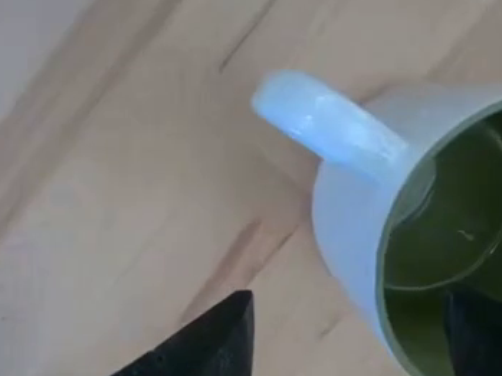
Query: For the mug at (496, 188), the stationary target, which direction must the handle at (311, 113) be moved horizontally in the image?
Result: Right
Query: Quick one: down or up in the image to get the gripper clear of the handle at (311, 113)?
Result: Down
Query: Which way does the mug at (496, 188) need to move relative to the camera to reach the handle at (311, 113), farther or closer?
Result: Closer
